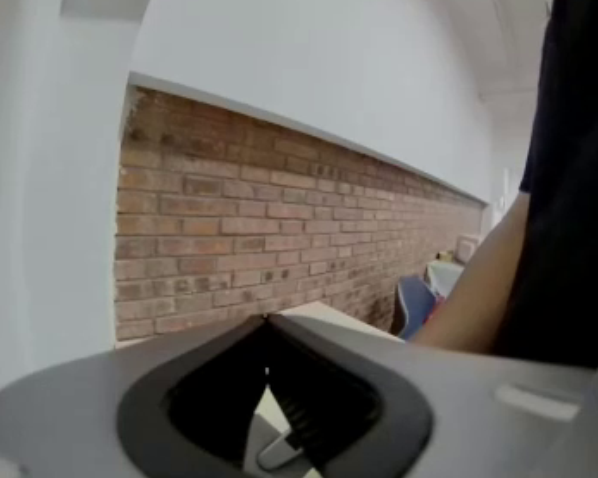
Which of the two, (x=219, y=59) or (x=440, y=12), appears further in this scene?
(x=440, y=12)

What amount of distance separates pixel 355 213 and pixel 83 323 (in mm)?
1131

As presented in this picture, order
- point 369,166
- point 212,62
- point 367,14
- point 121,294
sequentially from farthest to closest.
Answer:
point 369,166 → point 367,14 → point 121,294 → point 212,62

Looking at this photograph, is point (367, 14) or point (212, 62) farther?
point (367, 14)

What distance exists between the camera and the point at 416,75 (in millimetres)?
1256

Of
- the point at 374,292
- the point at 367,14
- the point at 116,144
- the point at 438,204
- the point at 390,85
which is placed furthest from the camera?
the point at 438,204

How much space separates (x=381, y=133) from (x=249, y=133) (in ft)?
1.965

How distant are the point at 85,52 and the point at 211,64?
0.276m

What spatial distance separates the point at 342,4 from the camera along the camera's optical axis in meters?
0.744

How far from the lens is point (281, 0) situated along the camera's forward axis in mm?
562

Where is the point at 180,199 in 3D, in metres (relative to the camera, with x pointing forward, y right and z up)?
(0.646, -0.319, 0.102)

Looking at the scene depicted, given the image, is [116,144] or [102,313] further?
[102,313]

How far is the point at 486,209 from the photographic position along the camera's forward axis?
408.3cm

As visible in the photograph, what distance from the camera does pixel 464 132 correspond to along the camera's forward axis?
2.191 meters

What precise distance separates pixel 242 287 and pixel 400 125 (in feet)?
3.368

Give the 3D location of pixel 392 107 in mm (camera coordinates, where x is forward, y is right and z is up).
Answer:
(1082, 443, 582)

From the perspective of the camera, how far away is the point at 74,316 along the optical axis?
14.26 inches

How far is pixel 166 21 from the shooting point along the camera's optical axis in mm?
379

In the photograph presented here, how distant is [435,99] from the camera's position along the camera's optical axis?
1.510 m

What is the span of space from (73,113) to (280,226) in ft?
2.346

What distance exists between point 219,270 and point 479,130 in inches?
142.51

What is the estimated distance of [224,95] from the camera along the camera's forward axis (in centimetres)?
52.2

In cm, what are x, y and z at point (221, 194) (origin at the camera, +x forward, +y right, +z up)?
(73.3, -22.8, 13.0)
